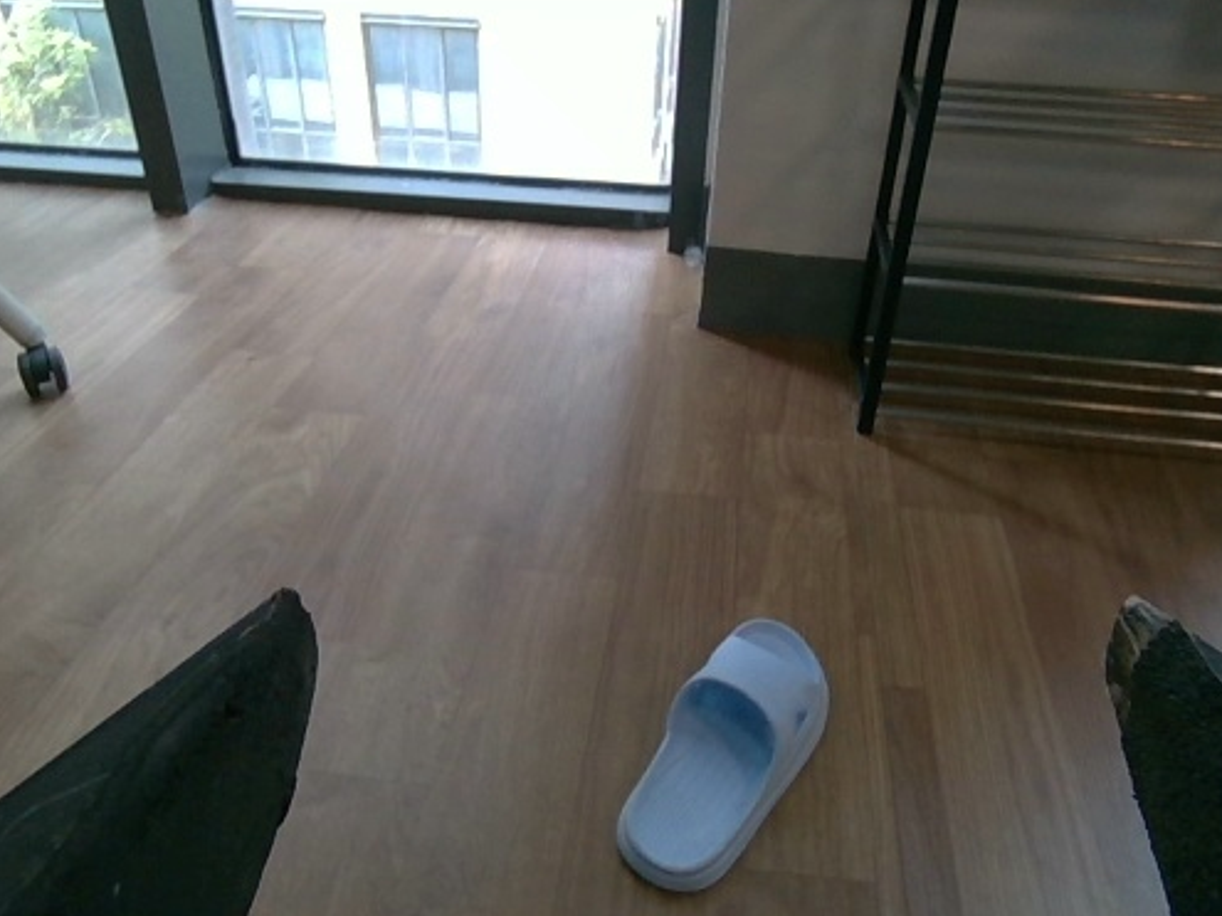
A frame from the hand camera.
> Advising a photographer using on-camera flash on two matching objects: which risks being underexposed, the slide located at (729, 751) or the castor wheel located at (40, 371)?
the castor wheel
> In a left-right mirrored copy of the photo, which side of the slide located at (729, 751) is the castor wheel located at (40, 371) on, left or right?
right
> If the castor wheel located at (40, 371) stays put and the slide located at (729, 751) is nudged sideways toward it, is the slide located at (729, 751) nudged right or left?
left
